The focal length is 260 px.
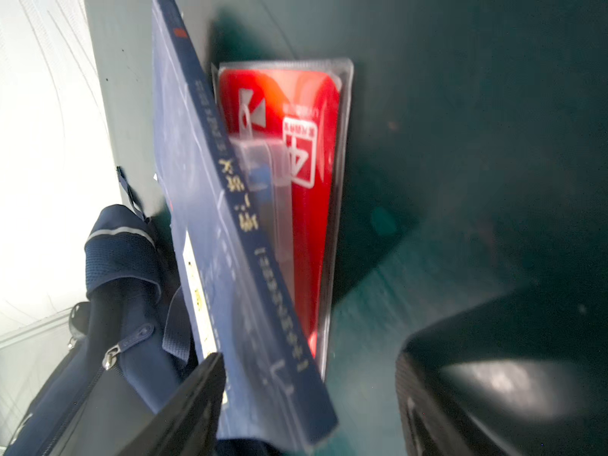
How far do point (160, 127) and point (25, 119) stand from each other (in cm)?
45.9

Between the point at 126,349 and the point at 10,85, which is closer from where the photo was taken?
the point at 126,349

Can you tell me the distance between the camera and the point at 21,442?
0.201 m

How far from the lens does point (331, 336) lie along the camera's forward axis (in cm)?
12.8

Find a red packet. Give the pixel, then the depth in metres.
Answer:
(311,197), 0.103 metres

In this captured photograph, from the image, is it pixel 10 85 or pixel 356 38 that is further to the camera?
pixel 10 85

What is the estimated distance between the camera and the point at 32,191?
1.631 feet

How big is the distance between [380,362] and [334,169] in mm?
76

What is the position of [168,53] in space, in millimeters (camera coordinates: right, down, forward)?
(-59, -72, 111)

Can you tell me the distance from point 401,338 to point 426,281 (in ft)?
0.087

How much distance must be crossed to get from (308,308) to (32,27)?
1.725 ft

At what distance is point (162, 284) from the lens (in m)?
0.324

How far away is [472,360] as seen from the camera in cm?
7.8

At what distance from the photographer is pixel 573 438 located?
0.209 feet

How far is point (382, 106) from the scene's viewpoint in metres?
0.078

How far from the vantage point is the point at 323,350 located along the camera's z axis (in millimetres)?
135

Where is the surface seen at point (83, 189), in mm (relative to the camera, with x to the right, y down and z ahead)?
(-478, -79, 555)

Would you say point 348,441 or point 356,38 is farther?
point 348,441
